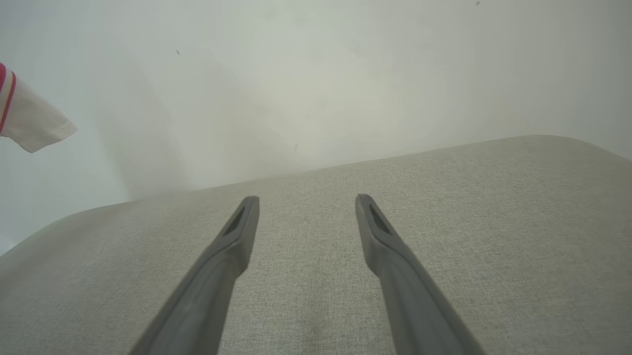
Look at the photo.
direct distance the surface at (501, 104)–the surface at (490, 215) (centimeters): 39.0
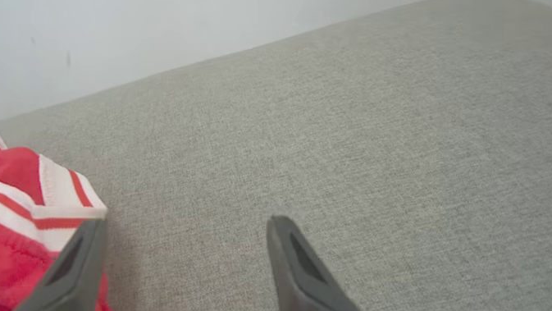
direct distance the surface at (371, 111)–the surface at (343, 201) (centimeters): 8.3
